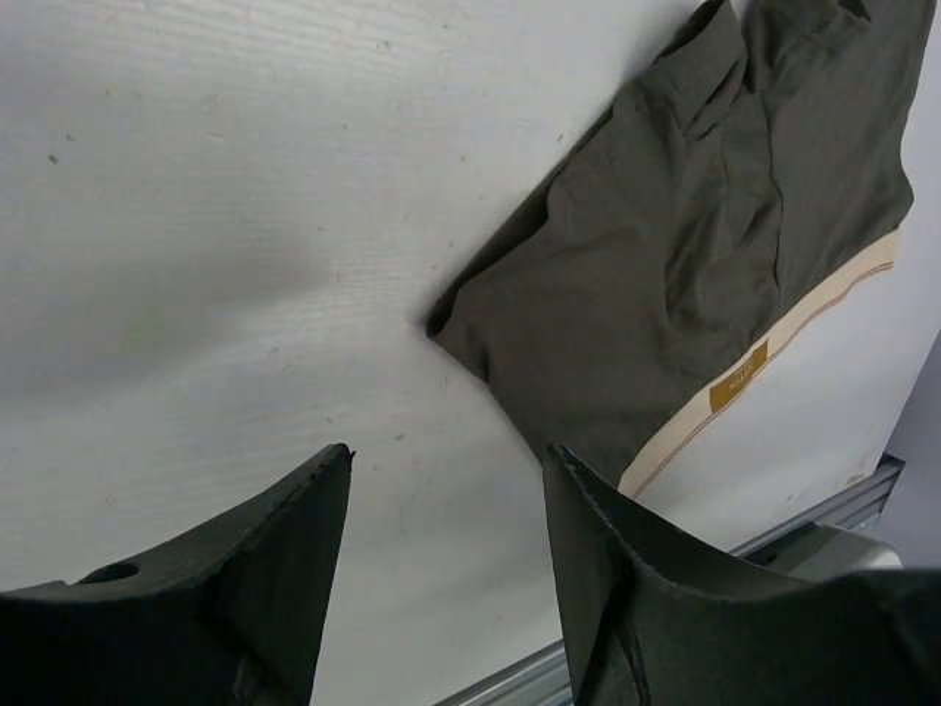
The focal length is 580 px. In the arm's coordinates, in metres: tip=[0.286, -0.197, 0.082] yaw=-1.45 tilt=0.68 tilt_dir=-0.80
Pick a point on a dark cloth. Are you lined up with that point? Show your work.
Dark cloth: at (740, 169)
Spot straight below the gripper: (342, 350)
Offset right in the picture ≈ 0.212 m
Offset up in the picture ≈ 0.049 m
Picture right, in the arm's axes = (cos(yaw), sin(yaw)) = (cos(-1.45), sin(-1.45)) = (0.121, -0.993)
Picture up, in the arm's axes = (-sin(yaw), cos(yaw)) = (0.993, 0.121)
Move = offset right · picture right + offset up · picture up = 0.212 · (0.121, -0.993) + 0.049 · (0.993, 0.121) = (0.074, -0.205) m
Target = tip + move = (0.286, -0.197) + (0.074, -0.205) = (0.360, -0.402) m
Length of the move = √(0.074² + (-0.205)²) = 0.218 m
Lined up (within 0.02 m)? 0.218 ≥ 0.02, so no
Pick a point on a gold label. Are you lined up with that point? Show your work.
Gold label: at (727, 390)
Spot straight below the gripper: (342, 350)
Offset right in the picture ≈ 0.256 m
Offset up in the picture ≈ -0.093 m
Picture right, in the arm's axes = (cos(yaw), sin(yaw)) = (cos(-1.45), sin(-1.45)) = (0.121, -0.993)
Picture up, in the arm's axes = (-sin(yaw), cos(yaw)) = (0.993, 0.121)
Move = offset right · picture right + offset up · picture up = 0.256 · (0.121, -0.993) + (-0.093) · (0.993, 0.121) = (-0.061, -0.265) m
Target = tip + move = (0.286, -0.197) + (-0.061, -0.265) = (0.225, -0.462) m
Length of the move = √((-0.061)² + (-0.265)²) = 0.272 m
Lined up (within 0.02 m)? 0.272 ≥ 0.02, so no
